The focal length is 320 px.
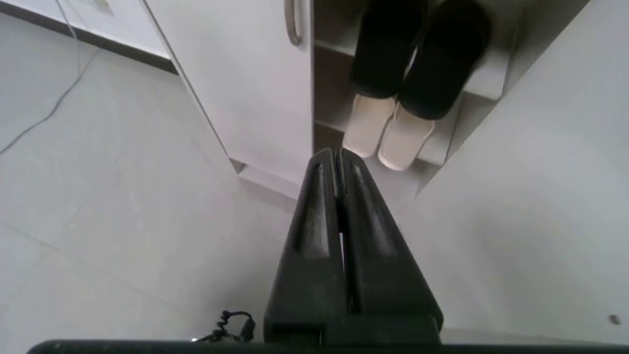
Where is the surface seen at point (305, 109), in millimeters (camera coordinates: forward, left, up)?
(557, 13, 114)

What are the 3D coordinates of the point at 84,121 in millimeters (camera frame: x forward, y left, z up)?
(1392, 995, 234)

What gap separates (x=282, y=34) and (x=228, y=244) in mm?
849

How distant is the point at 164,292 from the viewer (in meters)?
1.064

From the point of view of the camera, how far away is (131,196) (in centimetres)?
122.5

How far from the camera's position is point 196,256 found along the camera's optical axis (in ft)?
3.635

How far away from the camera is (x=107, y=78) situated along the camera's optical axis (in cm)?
144.7

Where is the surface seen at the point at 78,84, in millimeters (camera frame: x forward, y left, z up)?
(1463, 1074, 417)

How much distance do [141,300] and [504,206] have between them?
3.621ft

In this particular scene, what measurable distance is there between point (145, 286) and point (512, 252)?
1.086m

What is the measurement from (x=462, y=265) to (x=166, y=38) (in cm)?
63.8

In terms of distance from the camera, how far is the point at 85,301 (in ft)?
3.517

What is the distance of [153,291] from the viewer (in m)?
1.068

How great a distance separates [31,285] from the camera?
1.109 m

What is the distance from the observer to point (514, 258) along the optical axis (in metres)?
0.434

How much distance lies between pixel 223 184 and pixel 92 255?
0.516 meters

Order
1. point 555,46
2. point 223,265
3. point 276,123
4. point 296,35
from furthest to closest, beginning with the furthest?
point 223,265 → point 276,123 → point 296,35 → point 555,46

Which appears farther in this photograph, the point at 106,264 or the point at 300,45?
the point at 106,264

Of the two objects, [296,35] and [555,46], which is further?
[296,35]

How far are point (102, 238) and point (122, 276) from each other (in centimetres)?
17.3

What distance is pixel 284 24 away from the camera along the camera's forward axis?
422 millimetres

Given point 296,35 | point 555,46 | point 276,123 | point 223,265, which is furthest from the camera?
point 223,265

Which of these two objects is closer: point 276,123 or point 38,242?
point 276,123
